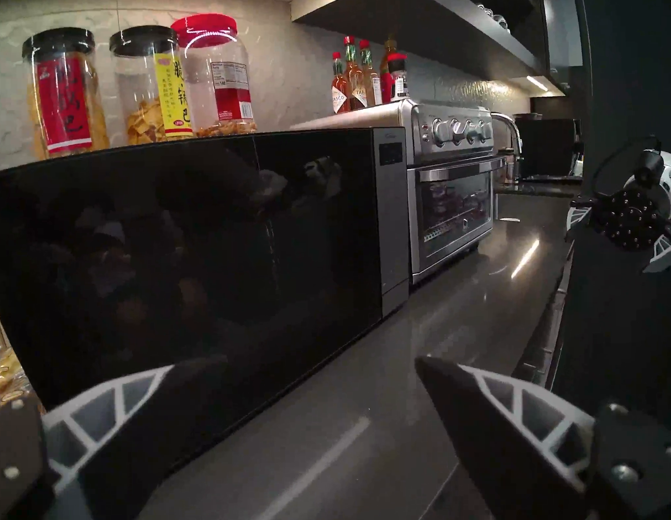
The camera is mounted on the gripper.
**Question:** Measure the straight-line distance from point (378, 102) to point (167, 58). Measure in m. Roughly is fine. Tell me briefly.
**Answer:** The distance is about 0.50 m.

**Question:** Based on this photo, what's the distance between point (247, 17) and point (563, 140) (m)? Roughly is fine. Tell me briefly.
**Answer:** About 1.82 m.

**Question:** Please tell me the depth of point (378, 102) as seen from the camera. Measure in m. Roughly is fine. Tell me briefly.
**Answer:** Roughly 0.75 m.

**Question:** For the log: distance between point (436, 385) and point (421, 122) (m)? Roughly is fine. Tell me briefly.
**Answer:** Somewhere around 0.52 m.

